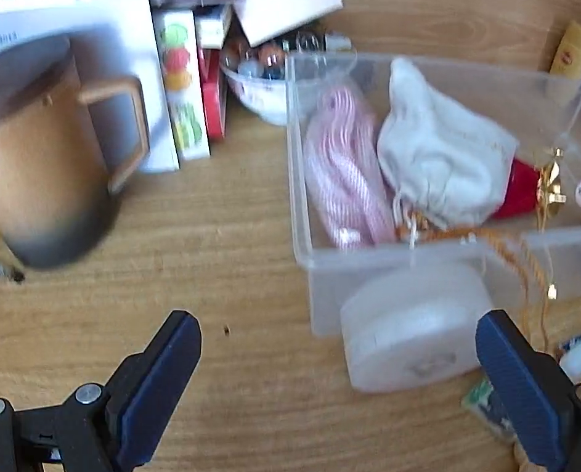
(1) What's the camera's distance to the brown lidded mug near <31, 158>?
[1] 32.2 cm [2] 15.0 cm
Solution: 2
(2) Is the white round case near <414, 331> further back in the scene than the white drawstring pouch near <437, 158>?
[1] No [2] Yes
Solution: 1
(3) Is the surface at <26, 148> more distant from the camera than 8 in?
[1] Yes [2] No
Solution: 2
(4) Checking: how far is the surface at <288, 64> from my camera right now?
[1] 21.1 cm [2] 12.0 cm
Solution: 1
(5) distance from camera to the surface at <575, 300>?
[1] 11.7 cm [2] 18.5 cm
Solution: 2
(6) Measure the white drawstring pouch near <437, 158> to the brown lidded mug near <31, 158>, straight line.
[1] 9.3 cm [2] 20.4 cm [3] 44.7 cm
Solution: 2
